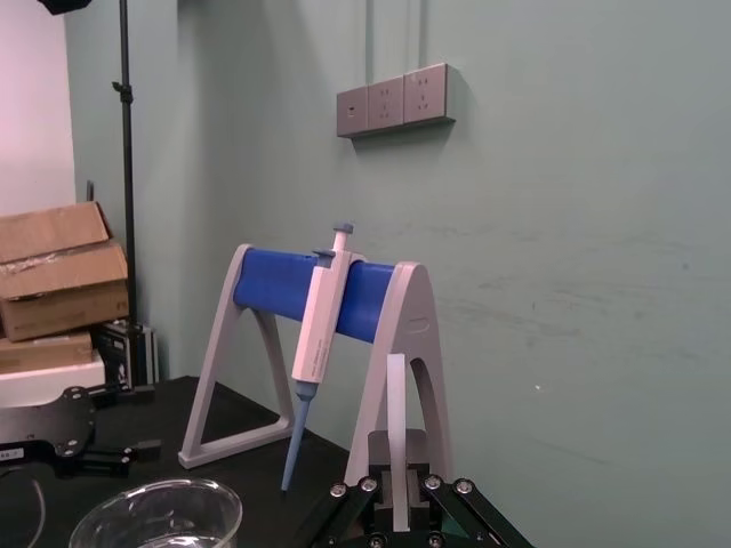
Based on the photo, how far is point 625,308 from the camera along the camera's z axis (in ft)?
2.011

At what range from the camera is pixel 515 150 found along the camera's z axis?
2.307ft

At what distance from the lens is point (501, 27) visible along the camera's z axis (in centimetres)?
70.3

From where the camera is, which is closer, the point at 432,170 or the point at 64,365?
the point at 432,170

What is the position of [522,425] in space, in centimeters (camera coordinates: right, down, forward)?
(24.7, 23.4, 72.6)

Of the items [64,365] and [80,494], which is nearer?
[80,494]

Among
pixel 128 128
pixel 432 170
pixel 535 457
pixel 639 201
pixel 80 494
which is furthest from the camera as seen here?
pixel 128 128

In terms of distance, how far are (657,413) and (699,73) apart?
1.425 feet

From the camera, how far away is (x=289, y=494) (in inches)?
19.84

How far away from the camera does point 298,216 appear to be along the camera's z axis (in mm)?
1075

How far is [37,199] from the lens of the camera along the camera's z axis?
7.295ft

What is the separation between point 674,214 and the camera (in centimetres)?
56.8

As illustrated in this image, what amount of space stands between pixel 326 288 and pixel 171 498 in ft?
0.648

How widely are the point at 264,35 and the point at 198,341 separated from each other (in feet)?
3.088

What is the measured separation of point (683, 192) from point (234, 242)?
1059 mm

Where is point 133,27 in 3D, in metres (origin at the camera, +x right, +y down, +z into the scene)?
(-0.876, -0.938, 1.648)

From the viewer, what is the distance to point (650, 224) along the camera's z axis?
0.587m
